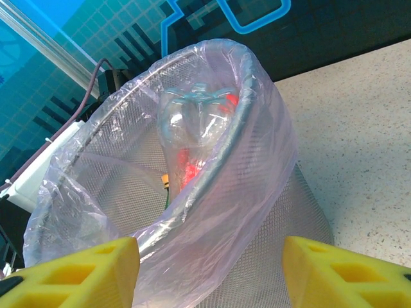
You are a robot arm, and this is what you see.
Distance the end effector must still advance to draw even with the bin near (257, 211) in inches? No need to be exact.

around 3 in

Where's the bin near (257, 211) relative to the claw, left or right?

right

